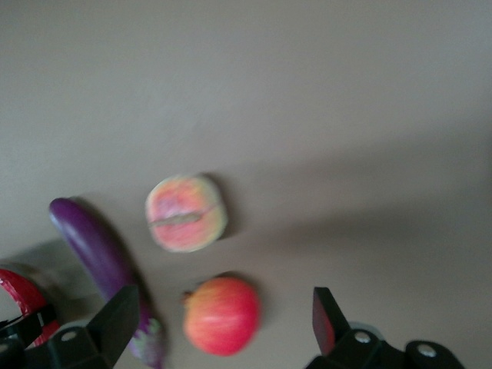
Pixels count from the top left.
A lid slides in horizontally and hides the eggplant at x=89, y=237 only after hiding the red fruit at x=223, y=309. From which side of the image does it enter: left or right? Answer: Right
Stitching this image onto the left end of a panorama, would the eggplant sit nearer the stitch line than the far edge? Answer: No
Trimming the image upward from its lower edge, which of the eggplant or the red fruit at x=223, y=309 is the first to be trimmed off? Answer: The red fruit
